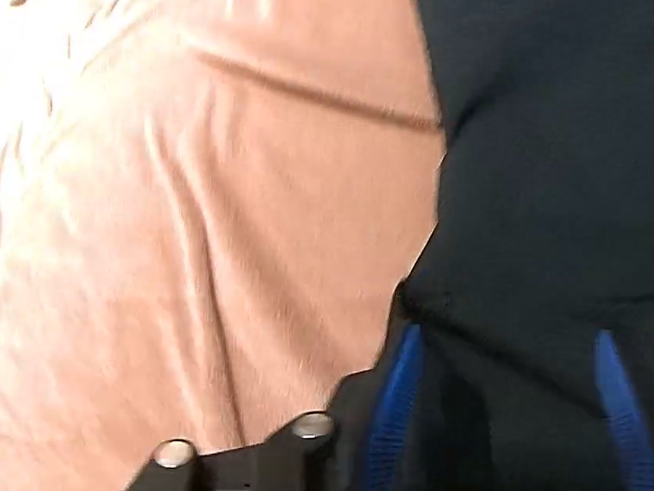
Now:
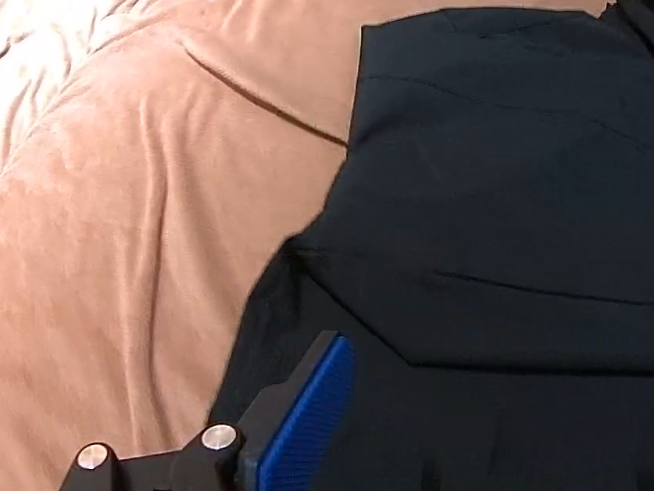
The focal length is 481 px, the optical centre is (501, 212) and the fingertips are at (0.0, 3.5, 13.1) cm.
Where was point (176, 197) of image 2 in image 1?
[222, 242]
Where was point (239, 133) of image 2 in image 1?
[283, 137]
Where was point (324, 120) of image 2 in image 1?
[393, 97]
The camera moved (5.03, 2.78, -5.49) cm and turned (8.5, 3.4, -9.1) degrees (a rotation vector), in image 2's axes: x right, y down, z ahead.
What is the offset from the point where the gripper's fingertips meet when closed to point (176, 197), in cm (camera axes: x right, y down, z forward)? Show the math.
Match in image 1: (222, 242)
Lens distortion: large, but it mostly cancels out here
Corrected for the turn = (222, 242) rotated by (-8.5, -3.4, 9.1) degrees = (171, 267)
Parallax in y = 267 − 197 = 70 px
Pixels from centre = 267 − 212 = 55 px
Depth = (focal length × move down − pixels from centre × move ahead) / parallax = (481 × 2.78 − 55 × (-5.49)) / 70 = (1337.18 − (-301.95)) / 70 = 1639.13 / 70 = 23.4 cm
Right of the camera ≈ -19.0 cm
Down from the camera ≈ -0.9 cm
From the fingertips = (right, down, depth) − fingertips = (-19.0, -0.9, 23.4) − (0.0, 3.5, 13.1) = (-19.0, -4.4, 10.3) cm
Between the fingers? no
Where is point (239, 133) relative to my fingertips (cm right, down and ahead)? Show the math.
Match in image 1: (283, 137)
Lens distortion: too large to triangulate
Depth by eye ≈ 26.0 cm
Right of the camera ≈ -16.0 cm
Down from the camera ≈ -4.9 cm
From the fingertips = (right, down, depth) − fingertips = (-16.0, -4.9, 26.0) − (0.0, 3.5, 13.1) = (-16.0, -8.4, 12.9) cm
Between the fingers? no
